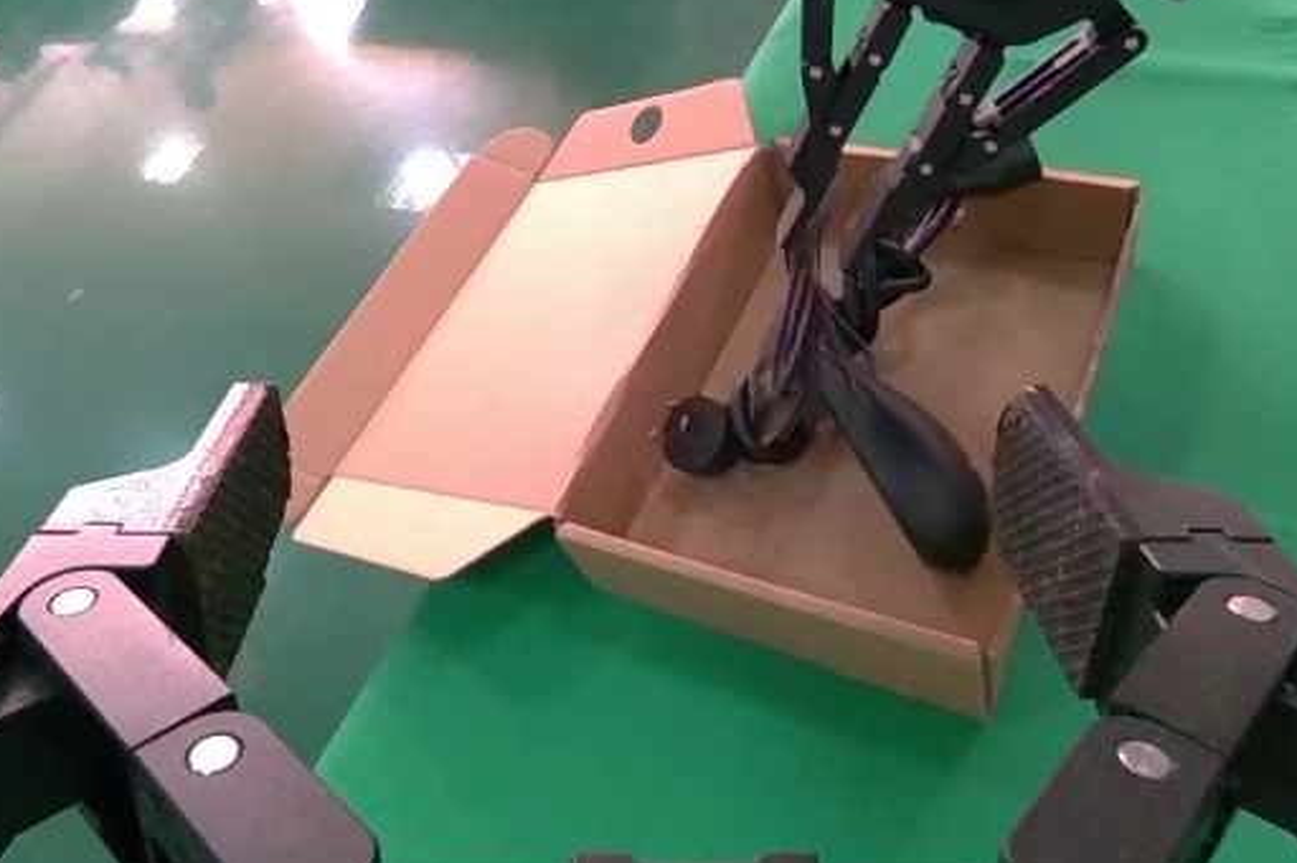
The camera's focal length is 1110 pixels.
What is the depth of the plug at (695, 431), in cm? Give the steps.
Physical size ≈ 3.7 cm
Edges: (684, 398), (710, 475)
Size in pixels = √((710 - 684)² + (475 - 398)²) = 81 px
Distance = focal length · physical size / size in pixels = 1110 · 3.7 / 81 = 50.7 cm
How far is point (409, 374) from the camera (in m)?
0.616
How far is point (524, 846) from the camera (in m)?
0.443
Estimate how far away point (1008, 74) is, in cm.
61.1
